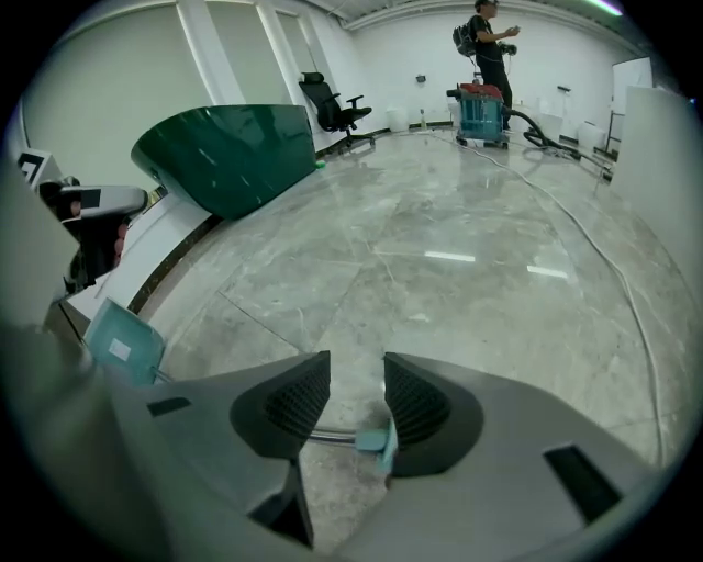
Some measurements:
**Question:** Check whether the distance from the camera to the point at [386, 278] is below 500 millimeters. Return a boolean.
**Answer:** true

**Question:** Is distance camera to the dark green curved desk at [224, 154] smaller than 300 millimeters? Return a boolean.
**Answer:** false

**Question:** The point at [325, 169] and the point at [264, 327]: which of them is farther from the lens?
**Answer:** point at [325, 169]

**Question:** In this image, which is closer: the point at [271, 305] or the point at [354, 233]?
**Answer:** point at [271, 305]

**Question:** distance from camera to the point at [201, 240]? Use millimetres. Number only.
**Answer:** 989

